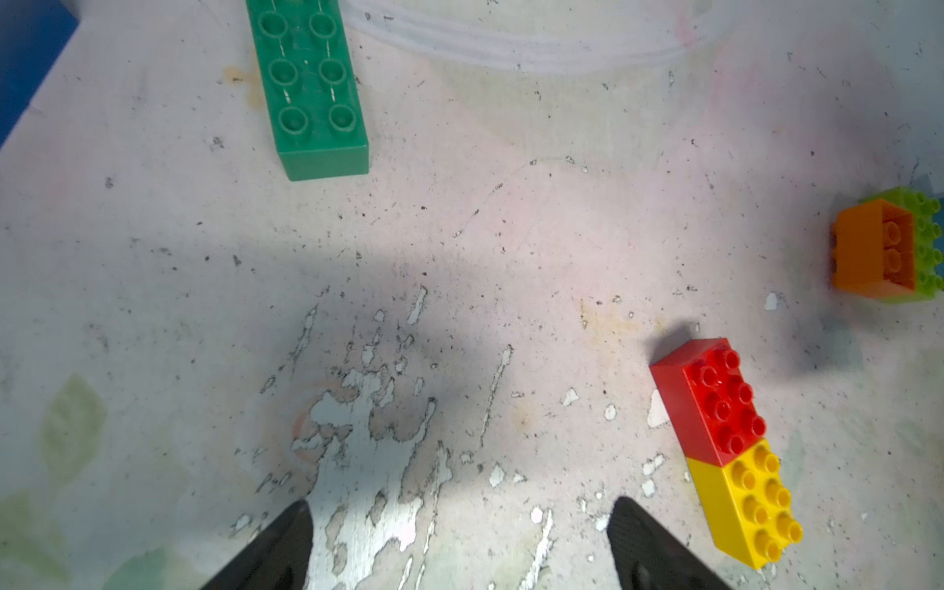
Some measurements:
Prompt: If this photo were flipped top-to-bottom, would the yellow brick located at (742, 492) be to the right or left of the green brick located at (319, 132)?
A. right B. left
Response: A.

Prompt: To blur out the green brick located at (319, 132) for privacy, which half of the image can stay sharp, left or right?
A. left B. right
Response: B.

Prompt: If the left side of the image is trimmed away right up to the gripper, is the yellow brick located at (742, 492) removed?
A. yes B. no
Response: B.

